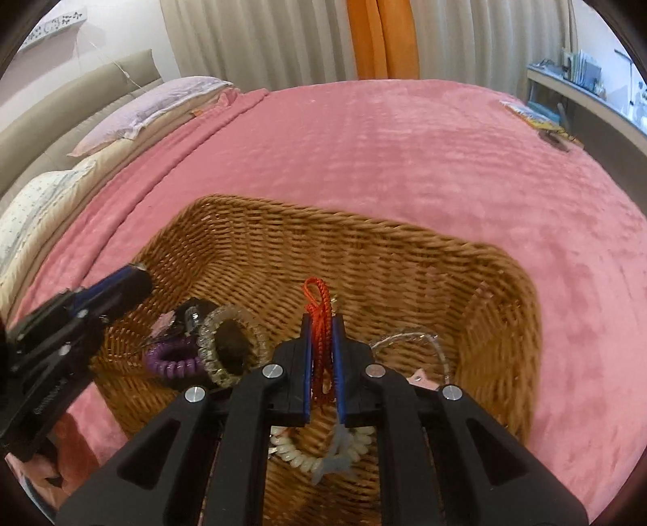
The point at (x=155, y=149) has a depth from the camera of 59.9 cm.
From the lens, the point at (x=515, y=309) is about 10.0 cm away.
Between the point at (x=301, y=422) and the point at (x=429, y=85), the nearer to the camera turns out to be the point at (x=301, y=422).
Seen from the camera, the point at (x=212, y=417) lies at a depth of 6.3 cm.
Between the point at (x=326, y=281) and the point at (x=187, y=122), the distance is 93.8 cm.
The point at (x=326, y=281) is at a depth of 18.5 cm.
